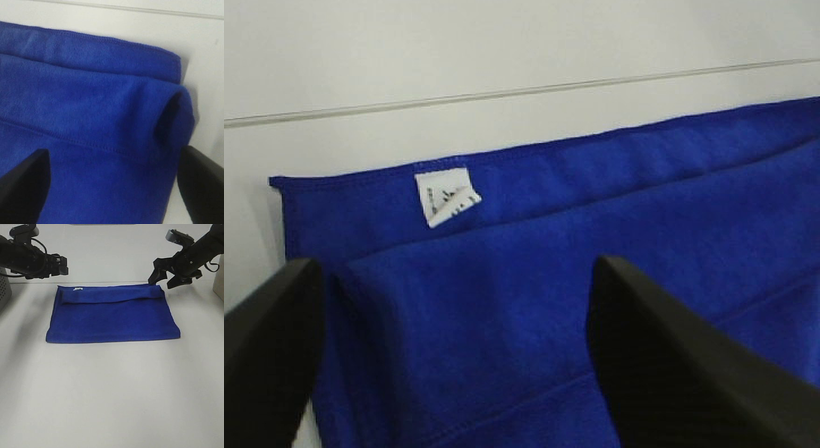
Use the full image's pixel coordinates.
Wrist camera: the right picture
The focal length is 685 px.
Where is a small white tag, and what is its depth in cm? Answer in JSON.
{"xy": [445, 195], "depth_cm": 25.4}
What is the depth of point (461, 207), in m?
0.25
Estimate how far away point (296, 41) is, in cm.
25.9
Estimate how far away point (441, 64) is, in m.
0.28
